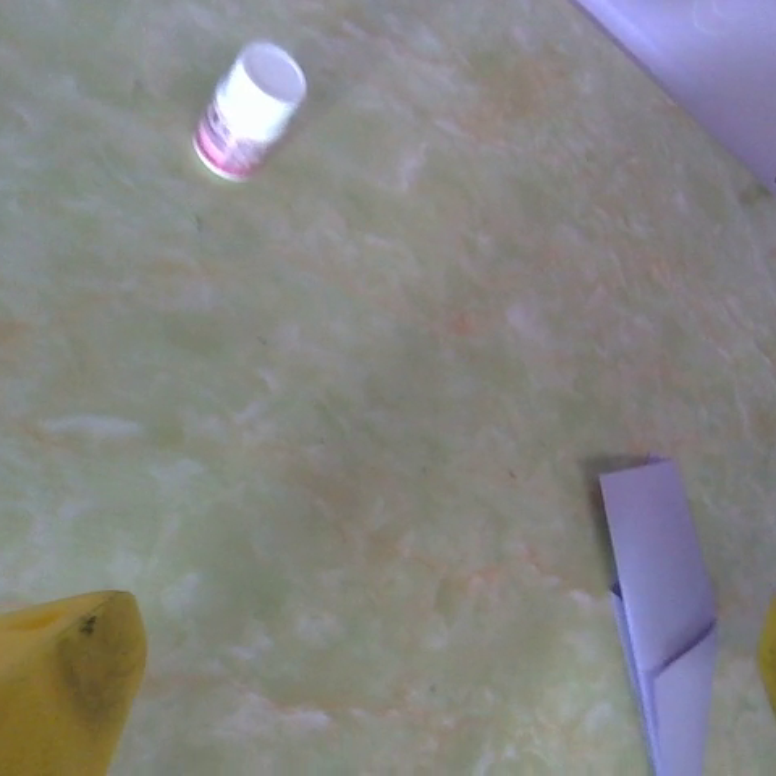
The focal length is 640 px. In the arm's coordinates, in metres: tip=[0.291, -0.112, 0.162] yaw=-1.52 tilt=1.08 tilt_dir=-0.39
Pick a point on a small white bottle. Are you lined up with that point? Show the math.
Small white bottle: pixel (249, 110)
Spot straight below the gripper: (165, 623)
Offset right in the picture ≈ -0.014 m, ignoring height (the point only appears right of the landing spot because of the viewpoint)
Offset up in the picture ≈ 0.174 m
Picture right, in the arm's axes = (cos(yaw), sin(yaw)) = (cos(-1.52), sin(-1.52)) = (0.051, -0.999)
Picture up, in the arm's axes = (-sin(yaw), cos(yaw)) = (0.999, 0.051)
Move = offset right · picture right + offset up · picture up = -0.014 · (0.051, -0.999) + 0.174 · (0.999, 0.051) = (0.173, 0.023) m
Goal = tip + move = (0.291, -0.112) + (0.173, 0.023) = (0.464, -0.089) m
Length of the move = √(0.173² + 0.023²) = 0.175 m
Lined up (within 0.02 m)? 0.175 ≥ 0.02, so no
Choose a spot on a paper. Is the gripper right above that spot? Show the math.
Paper: pixel (662, 582)
Spot straight below the gripper: (165, 623)
Offset right in the picture ≈ 0.258 m
Offset up in the picture ≈ 0.032 m
Picture right, in the arm's axes = (cos(yaw), sin(yaw)) = (cos(-1.52), sin(-1.52)) = (0.051, -0.999)
Picture up, in the arm's axes = (-sin(yaw), cos(yaw)) = (0.999, 0.051)
Move = offset right · picture right + offset up · picture up = 0.258 · (0.051, -0.999) + 0.032 · (0.999, 0.051) = (0.045, -0.256) m
Goal = tip + move = (0.291, -0.112) + (0.045, -0.256) = (0.336, -0.368) m
Length of the move = √(0.045² + (-0.256)²) = 0.260 m
Lined up (within 0.02 m)? 0.260 ≥ 0.02, so no
